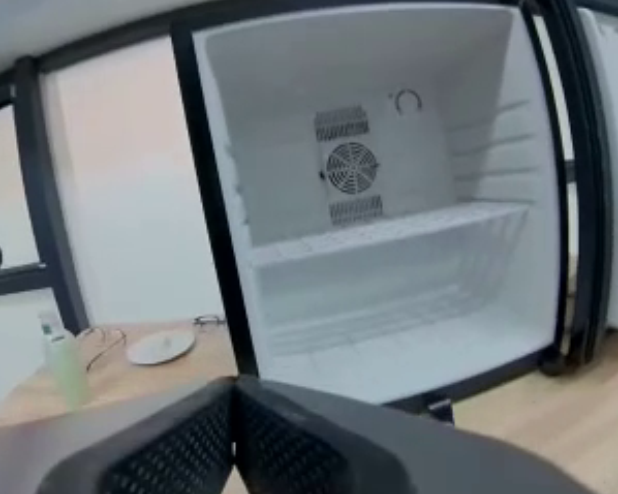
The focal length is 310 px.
Q: Does the gap between the lens and the spot at pixel (40, 160) exceed 70 inches?
(A) No (B) Yes
A: A
Q: Tell which is farther away: the spot at pixel (503, 172) or the spot at pixel (139, 15).
(A) the spot at pixel (139, 15) (B) the spot at pixel (503, 172)
A: A
Q: Is the camera closer to the spot at pixel (517, 348) than to the spot at pixel (195, 5)?
(A) Yes (B) No
A: A
Q: camera to the spot at pixel (323, 323) distance pls
(A) 31.2 inches (B) 14.0 inches (C) 20.9 inches (D) 46.6 inches
A: C
Q: How far from the spot at pixel (40, 160) is the spot at pixel (195, 5)?
(A) 19.6 inches (B) 32.6 inches (C) 89.9 inches (D) 54.1 inches
A: B
Q: Checking: how far is the spot at pixel (69, 147) from my camera right now?
(A) 18.2 inches (B) 151.3 inches (C) 74.7 inches (D) 36.9 inches
A: D
